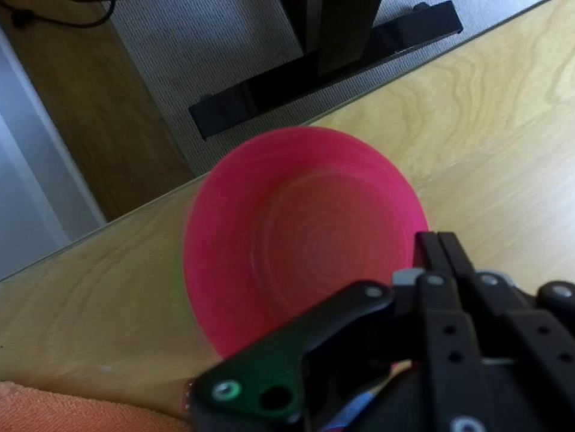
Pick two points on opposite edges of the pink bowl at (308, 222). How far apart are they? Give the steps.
Actual size: about 9.8 cm
Edge pixels: (184, 273), (400, 174)
Size in the image = sqrt((400 - 184)^2 + (273 - 174)^2) = 238 px
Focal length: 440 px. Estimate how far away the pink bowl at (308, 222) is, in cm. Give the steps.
Depth = focal length * actual size / size in the image = 440 * 9.8 / 238 = 18.1 cm
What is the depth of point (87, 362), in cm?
27.0
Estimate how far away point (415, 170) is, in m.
0.291
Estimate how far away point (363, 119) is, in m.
0.287
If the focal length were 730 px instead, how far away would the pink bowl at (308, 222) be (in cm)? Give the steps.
Depth = focal length * actual size / size in the image = 730 * 9.8 / 238 = 30.1 cm
